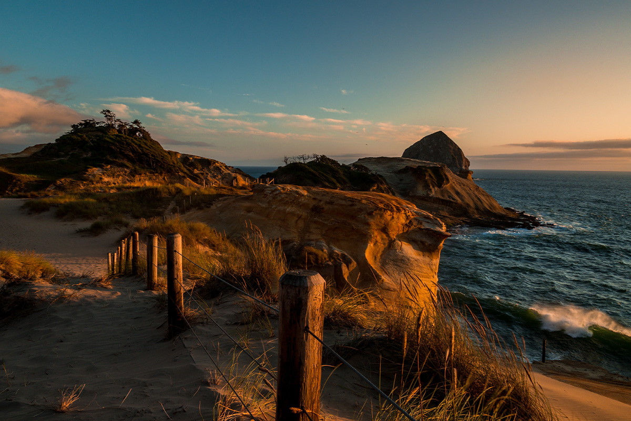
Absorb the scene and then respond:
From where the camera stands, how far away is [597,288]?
14.8m

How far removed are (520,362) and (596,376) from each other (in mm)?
8379

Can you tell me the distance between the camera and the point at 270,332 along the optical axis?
12.2 ft

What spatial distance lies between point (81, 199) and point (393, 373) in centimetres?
1959

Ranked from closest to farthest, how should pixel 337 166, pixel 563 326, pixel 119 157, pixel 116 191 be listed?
pixel 563 326
pixel 116 191
pixel 119 157
pixel 337 166

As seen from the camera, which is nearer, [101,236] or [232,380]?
[232,380]

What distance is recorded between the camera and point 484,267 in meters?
17.6

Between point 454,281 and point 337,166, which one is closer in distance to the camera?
point 454,281

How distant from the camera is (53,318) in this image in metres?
4.82

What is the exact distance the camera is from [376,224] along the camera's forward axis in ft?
28.7

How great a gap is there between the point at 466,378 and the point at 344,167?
103ft

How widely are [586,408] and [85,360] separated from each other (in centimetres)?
674

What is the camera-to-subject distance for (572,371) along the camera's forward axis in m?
8.10

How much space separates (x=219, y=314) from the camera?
458 centimetres

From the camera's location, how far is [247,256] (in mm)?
5891

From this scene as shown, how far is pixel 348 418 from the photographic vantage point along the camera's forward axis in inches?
97.7

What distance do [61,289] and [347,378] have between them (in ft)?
19.0

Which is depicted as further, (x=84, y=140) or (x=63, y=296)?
(x=84, y=140)

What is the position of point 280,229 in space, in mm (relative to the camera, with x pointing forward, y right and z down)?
(9703, -1103, 589)

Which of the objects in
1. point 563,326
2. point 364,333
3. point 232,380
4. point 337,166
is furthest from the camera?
point 337,166

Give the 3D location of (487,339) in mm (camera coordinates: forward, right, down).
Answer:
(2633, 1469, 1104)

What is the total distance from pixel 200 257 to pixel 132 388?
456cm

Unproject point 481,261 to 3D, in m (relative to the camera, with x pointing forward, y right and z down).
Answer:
(18.66, 10.09, 3.08)
